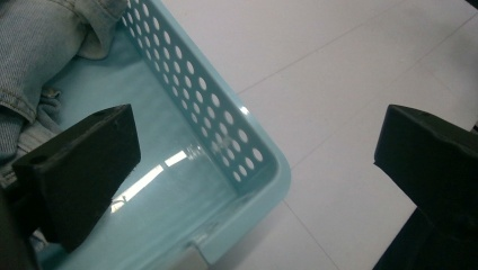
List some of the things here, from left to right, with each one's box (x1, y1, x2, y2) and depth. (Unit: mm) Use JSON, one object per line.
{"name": "blue denim jeans", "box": [0, 0, 126, 124], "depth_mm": 163}
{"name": "blue denim jeans", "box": [0, 88, 61, 188], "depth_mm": 163}
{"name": "light blue plastic basket", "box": [39, 0, 291, 270], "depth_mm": 208}

